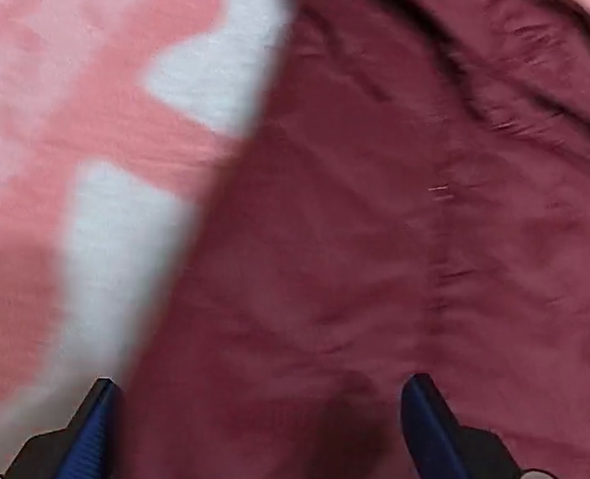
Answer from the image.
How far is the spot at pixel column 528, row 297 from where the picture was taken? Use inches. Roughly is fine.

8 inches.

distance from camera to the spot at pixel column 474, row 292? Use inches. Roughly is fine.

8 inches.

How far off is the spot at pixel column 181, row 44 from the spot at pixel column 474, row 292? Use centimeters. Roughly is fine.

16 centimeters.

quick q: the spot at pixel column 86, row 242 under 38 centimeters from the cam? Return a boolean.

True

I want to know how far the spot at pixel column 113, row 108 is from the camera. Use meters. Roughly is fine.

0.18 meters.

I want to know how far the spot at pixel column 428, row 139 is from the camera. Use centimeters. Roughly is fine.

22 centimeters.

